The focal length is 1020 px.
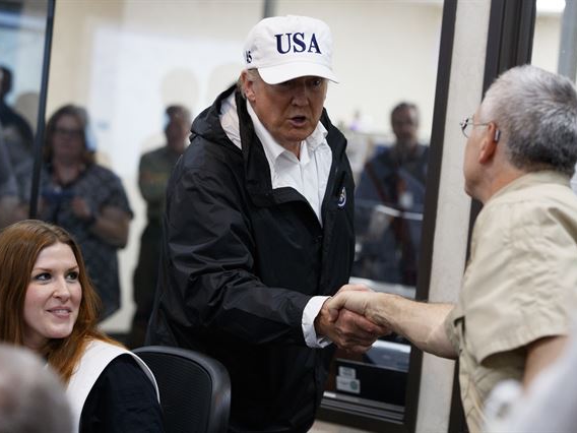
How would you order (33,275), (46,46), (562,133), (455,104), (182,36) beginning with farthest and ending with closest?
(182,36), (46,46), (455,104), (33,275), (562,133)

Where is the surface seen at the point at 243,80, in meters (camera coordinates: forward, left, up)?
(3.12, 0.14, 0.41)

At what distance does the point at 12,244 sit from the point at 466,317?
1.44m

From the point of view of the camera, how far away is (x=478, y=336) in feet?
5.97

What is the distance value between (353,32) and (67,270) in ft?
11.9

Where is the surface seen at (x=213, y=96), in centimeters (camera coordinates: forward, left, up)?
(622, 45, 73)

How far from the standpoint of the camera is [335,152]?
129 inches

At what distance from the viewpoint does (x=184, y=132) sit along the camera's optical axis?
6.10 meters

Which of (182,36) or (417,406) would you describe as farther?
(182,36)

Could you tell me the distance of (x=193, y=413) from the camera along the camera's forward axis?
9.06 feet

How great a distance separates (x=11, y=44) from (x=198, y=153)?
3.90m

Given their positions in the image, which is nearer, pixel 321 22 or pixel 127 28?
pixel 321 22

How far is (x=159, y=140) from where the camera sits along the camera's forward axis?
20.9ft

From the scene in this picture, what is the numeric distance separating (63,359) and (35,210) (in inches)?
93.5

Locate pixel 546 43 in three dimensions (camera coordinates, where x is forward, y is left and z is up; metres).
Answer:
(3.62, -0.92, 0.62)

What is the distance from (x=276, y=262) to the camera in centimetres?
299

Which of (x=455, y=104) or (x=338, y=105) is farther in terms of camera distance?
(x=338, y=105)

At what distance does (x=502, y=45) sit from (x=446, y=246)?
0.75 meters

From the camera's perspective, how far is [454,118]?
12.1 feet

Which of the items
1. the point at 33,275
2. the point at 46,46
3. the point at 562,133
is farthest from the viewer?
the point at 46,46

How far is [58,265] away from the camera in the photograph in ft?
9.29

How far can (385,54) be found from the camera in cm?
871

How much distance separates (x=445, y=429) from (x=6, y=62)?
3.96 meters
